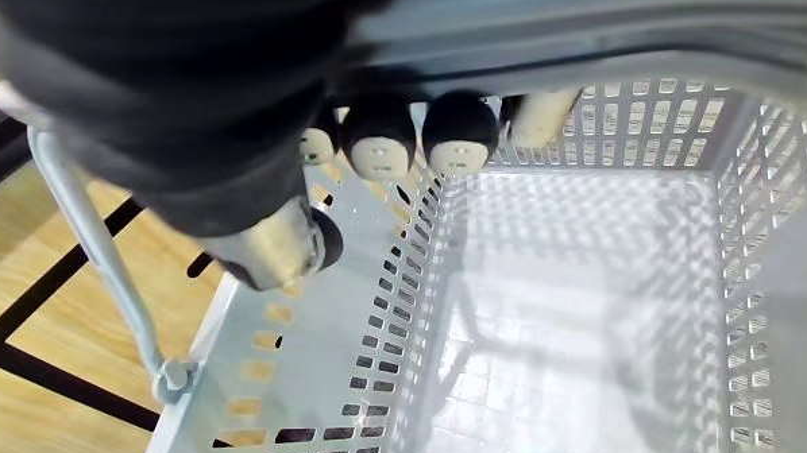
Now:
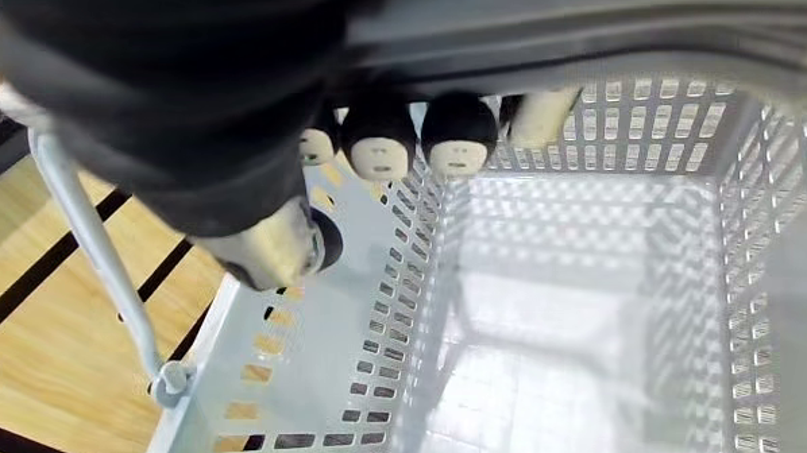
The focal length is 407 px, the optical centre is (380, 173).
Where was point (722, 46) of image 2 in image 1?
on the gripper
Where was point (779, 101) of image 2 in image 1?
on the gripper
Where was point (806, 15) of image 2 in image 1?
on the gripper
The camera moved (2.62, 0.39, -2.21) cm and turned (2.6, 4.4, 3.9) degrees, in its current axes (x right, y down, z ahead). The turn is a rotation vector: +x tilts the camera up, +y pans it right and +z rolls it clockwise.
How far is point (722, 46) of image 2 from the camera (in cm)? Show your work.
In image 1: it moves with the camera, so can't triangulate
Depth by eye ≈ 5.8 cm
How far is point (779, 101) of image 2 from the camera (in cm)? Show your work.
In image 1: it moves with the camera, so can't triangulate
Depth by eye ≈ 6.3 cm
